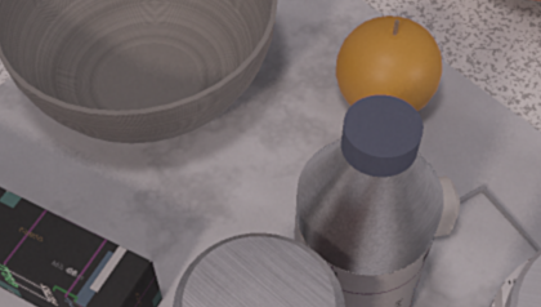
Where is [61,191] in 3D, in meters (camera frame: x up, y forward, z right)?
(-0.023, 0.468, -0.127)

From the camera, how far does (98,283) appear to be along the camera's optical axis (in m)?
0.38

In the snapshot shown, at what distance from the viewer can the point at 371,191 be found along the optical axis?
1.010 ft

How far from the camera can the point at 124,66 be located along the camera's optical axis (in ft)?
1.71

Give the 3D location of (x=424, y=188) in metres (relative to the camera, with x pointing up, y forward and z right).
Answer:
(-0.014, 0.319, 0.062)

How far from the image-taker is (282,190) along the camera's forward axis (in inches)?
18.44

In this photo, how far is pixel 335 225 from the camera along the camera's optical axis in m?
0.32

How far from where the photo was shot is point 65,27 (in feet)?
1.69

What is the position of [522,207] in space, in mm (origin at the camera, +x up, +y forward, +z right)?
(-31, 462, 146)

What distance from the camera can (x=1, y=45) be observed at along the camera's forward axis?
17.63 inches

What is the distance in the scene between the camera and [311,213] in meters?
0.33

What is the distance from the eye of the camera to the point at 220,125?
1.630ft
